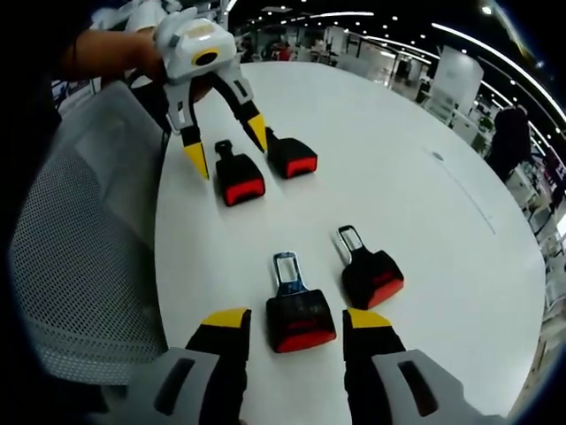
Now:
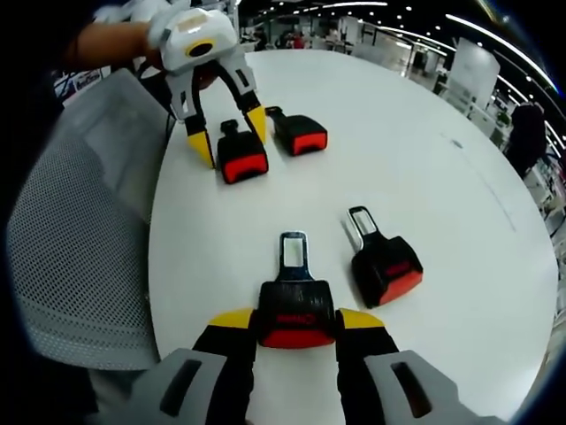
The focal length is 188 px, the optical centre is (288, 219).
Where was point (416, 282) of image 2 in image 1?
[397, 289]
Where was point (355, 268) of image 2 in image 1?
[345, 279]
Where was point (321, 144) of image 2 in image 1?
[311, 167]
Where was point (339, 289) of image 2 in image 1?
[332, 298]
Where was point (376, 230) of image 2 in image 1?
[362, 246]
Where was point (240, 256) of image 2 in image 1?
[244, 272]
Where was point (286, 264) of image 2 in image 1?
[282, 280]
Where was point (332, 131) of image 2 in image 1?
[320, 152]
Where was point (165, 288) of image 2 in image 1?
[174, 303]
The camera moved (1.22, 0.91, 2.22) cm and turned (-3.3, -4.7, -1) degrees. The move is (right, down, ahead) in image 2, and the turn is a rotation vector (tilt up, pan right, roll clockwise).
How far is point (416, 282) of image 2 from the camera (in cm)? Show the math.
In image 1: (397, 289)
Lens distortion: too large to triangulate
Depth by eye: about 12.5 cm
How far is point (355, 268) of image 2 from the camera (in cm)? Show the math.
In image 1: (345, 279)
Lens distortion: small
With the camera's turn undone = (345, 279) rotated by (3.3, 4.7, 1) degrees = (360, 270)
Parallax in x = 360 - 355 = 5 px, too small to triangulate
Depth by eye: about 14.5 cm
